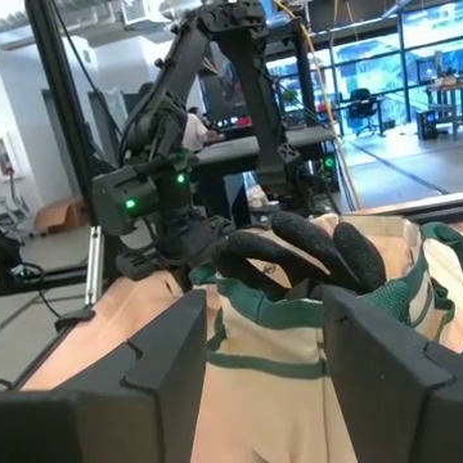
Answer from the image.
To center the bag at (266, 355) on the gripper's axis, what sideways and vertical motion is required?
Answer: Right 0.5 in; down 4.1 in.
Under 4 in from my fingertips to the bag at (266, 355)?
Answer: No.
